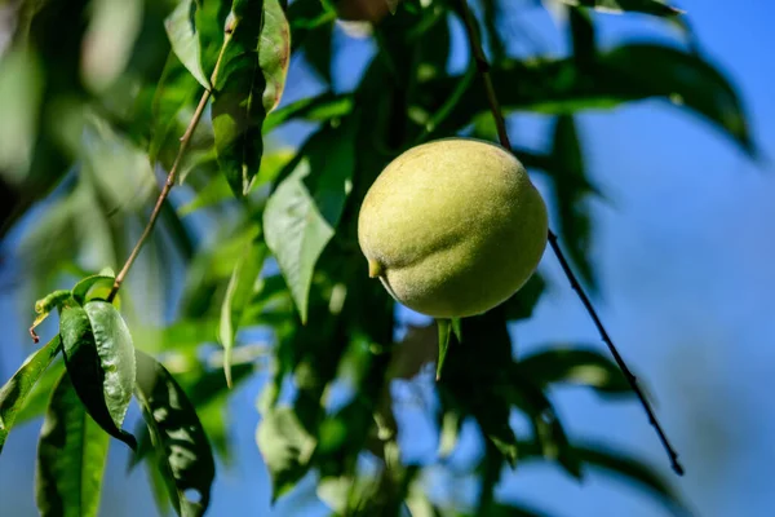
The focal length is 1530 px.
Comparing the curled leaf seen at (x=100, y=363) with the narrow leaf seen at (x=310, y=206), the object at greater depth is the narrow leaf.
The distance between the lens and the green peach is 413 millimetres.
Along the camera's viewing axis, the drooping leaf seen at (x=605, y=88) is 541 millimetres out.
